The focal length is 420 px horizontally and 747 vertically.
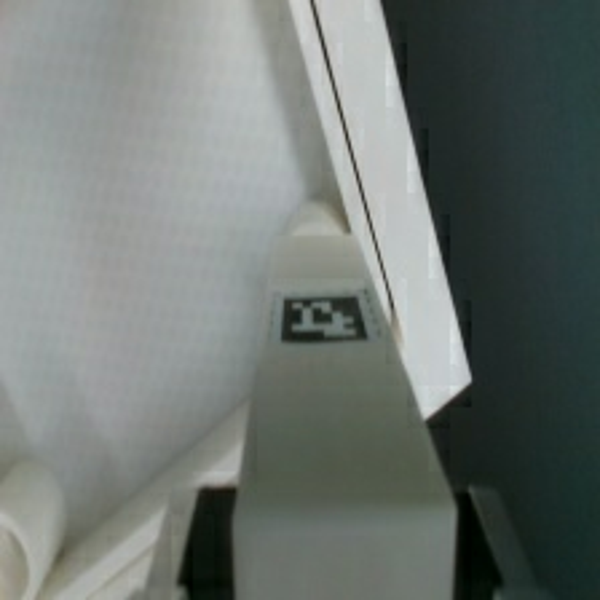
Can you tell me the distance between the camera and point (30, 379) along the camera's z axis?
0.678ft

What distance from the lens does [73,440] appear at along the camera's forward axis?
211 millimetres

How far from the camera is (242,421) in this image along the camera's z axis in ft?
0.63

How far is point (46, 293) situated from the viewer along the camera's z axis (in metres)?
0.20

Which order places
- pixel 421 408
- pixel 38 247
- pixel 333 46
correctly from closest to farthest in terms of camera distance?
pixel 333 46 < pixel 421 408 < pixel 38 247

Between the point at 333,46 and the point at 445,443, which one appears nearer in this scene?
the point at 333,46

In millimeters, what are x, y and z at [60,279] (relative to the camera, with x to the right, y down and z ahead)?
(-113, -4, 197)

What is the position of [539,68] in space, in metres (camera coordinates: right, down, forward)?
(0.097, -0.053, 0.175)

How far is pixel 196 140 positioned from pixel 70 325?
80mm

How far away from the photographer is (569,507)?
0.684 feet

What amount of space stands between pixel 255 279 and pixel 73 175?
8.4 centimetres

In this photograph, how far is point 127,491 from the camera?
215 millimetres

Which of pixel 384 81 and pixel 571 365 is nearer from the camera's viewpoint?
pixel 384 81

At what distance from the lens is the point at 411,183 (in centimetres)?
15.8

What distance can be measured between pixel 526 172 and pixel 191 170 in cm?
14.5

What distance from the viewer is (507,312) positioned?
193 mm

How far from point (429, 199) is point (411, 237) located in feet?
0.10

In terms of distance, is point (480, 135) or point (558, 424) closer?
point (480, 135)

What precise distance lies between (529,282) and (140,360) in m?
0.18

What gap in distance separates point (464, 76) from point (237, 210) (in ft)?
0.33

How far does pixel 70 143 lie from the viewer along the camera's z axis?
18.6 cm

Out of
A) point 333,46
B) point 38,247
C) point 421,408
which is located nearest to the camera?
point 333,46

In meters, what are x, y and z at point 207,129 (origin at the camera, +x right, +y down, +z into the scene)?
(-0.042, -0.040, 0.183)
